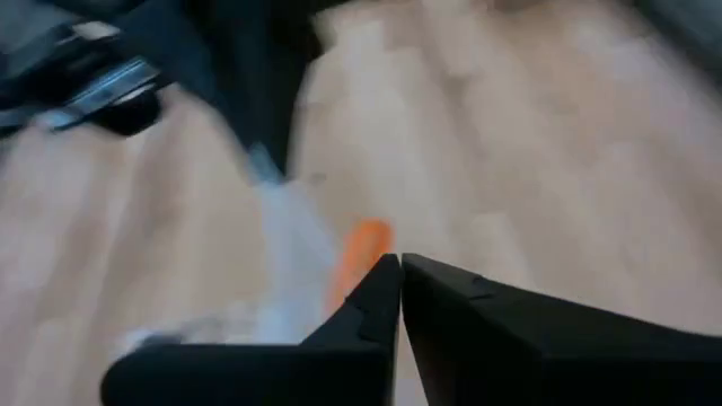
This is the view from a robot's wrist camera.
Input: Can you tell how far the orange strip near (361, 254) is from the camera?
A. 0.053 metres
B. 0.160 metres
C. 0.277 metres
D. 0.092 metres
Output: C. 0.277 metres
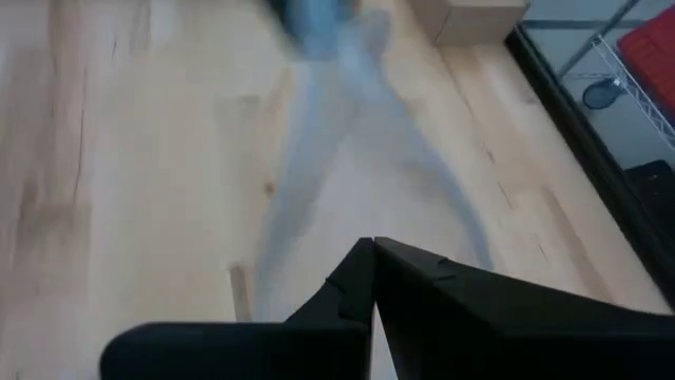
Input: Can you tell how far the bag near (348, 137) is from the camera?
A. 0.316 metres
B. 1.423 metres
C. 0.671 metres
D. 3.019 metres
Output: A. 0.316 metres
